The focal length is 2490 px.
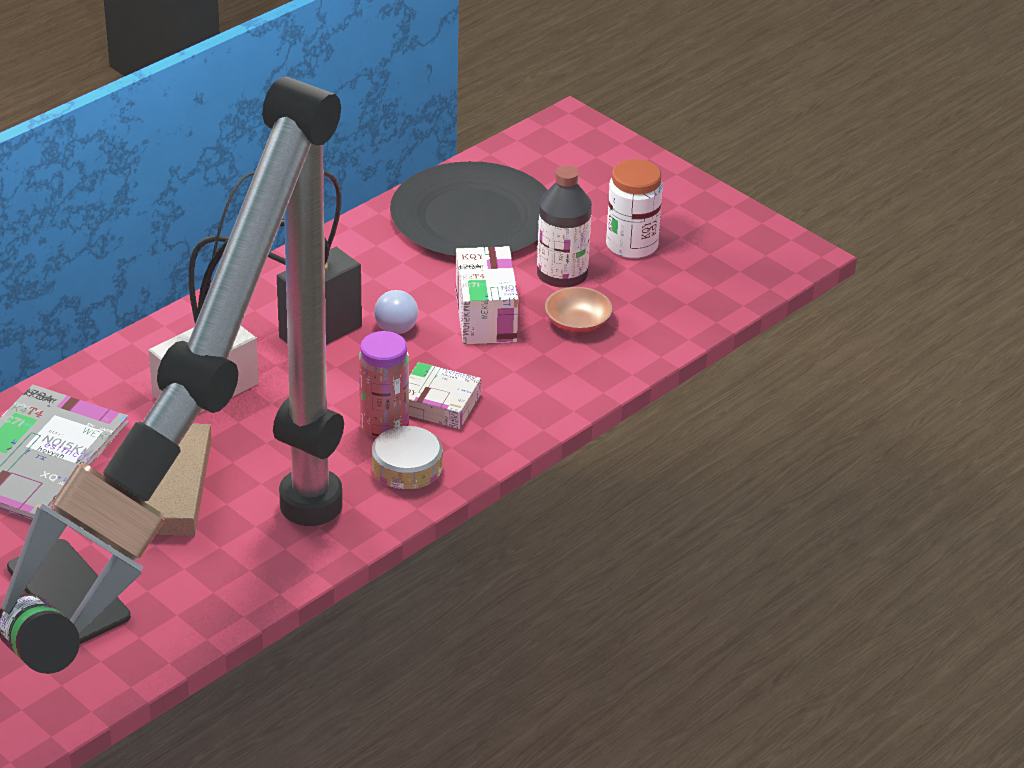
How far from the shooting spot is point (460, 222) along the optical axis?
338.9 centimetres

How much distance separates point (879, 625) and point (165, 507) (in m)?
1.599

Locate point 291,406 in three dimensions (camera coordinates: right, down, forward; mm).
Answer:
(-251, 26, 2829)

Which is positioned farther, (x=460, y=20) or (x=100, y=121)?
(x=460, y=20)

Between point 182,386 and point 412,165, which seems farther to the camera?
point 412,165

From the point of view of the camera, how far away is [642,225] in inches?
129.98

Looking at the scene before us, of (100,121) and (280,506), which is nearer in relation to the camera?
(280,506)

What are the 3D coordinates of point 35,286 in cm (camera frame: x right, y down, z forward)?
(-65.2, -13.4, 340.6)

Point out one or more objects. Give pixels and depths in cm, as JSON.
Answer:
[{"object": "bottle", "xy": [39, 634], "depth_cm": 241.7}, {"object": "book", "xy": [49, 445], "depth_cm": 299.9}]

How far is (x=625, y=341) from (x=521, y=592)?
3.389 ft

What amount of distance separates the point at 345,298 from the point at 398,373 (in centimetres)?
22.1

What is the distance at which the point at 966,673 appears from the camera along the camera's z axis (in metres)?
4.026

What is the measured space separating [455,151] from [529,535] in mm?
713

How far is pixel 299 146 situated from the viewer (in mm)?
2571

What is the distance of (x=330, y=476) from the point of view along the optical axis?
2932 mm

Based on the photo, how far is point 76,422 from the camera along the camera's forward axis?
303.3 centimetres

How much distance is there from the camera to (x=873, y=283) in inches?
190.43

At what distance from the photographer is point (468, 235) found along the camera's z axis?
3.366 meters
